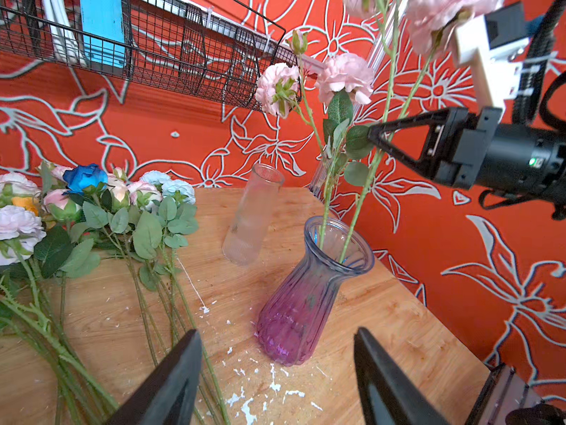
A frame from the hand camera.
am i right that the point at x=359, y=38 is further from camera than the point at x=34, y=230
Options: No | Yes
Yes
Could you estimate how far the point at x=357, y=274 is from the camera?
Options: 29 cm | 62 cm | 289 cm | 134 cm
29 cm
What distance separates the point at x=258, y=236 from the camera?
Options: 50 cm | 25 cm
50 cm
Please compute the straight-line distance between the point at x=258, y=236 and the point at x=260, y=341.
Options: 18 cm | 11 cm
18 cm
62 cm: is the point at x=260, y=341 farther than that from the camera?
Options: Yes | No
No
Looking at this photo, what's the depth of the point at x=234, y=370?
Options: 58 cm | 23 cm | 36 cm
36 cm
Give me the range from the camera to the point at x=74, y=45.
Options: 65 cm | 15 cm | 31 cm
31 cm
